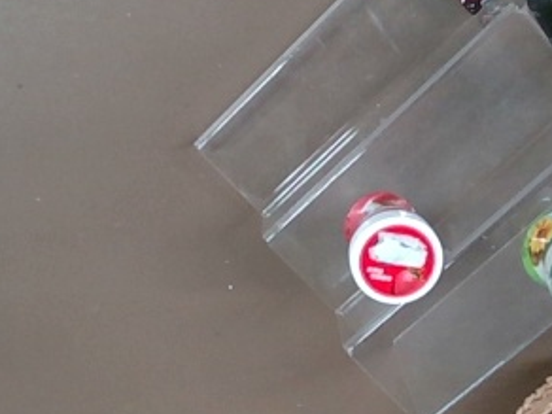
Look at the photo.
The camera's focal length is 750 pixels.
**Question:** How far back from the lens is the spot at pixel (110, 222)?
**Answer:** The spot at pixel (110, 222) sits about 23.5 inches away.

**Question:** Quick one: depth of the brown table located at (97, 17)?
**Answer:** 22.1 inches from the camera.

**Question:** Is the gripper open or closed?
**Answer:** The gripper can't be made out clearly enough in this photo to tell.

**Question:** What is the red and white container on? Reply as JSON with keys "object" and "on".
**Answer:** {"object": "red and white container", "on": "clear stepped stand"}

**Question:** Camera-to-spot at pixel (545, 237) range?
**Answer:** That's 17.2 inches.

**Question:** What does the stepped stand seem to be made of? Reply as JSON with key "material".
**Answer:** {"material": "clear plastic"}

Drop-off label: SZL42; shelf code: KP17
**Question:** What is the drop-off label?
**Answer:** It's SZL42

